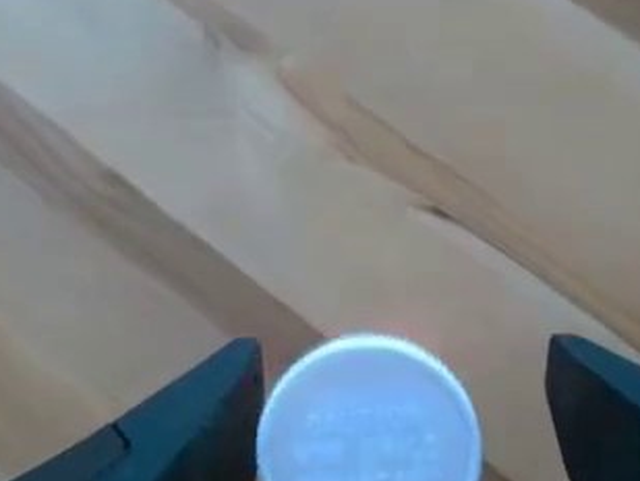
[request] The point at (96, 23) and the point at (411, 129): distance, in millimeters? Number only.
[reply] 77
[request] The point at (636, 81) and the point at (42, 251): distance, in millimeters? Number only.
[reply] 135
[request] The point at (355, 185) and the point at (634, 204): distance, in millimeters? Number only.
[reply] 58
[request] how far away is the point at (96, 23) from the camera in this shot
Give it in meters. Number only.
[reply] 0.158
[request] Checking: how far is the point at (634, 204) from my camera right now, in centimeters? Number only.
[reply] 13.6
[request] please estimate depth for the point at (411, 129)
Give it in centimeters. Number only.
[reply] 14.5
